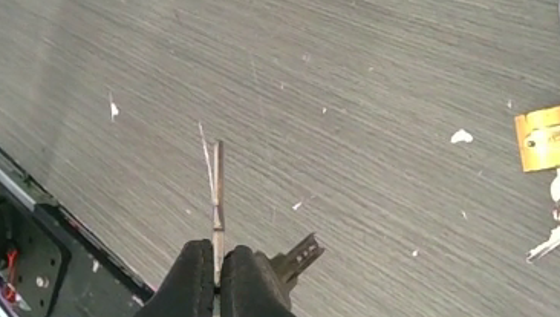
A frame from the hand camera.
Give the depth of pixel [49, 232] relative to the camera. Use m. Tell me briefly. About 0.544 metres from the camera.
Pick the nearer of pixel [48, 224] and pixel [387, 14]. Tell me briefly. pixel [387, 14]
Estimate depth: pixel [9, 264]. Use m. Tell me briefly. Maybe 0.574 metres.
